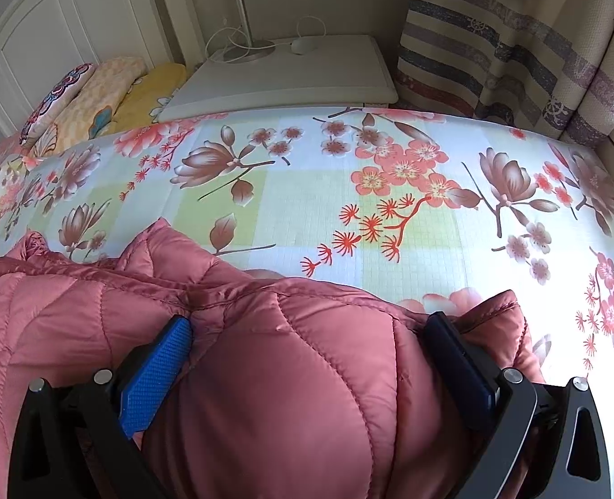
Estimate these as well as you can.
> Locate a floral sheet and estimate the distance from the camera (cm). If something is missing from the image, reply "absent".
(397, 222), 15.0 cm
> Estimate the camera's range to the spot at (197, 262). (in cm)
I'd estimate 12.8 cm.
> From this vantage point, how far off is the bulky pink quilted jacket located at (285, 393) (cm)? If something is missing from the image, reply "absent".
7.2 cm.
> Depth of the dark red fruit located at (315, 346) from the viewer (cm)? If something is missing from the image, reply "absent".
absent
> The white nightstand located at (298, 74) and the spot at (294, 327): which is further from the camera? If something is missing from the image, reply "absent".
It's the white nightstand located at (298, 74).
